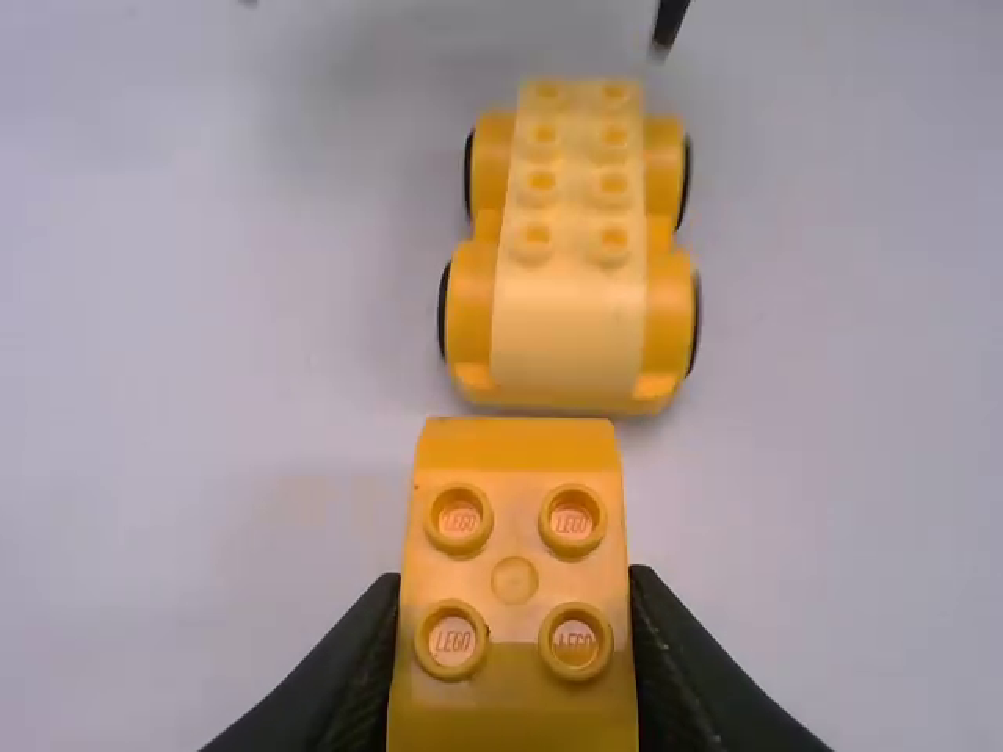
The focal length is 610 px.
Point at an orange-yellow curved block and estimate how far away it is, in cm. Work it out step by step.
Location: (514, 569)
Opposite edges: (401, 585), (627, 585)
Size in the image = 627 - 401 = 226 px
Real size ≈ 3.1 cm
Distance from the camera = focal length · real size / size in the image = 610 · 3.1 / 226 = 8.4 cm
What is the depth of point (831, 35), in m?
0.226
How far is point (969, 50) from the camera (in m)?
0.218
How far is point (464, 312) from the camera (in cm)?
13.6
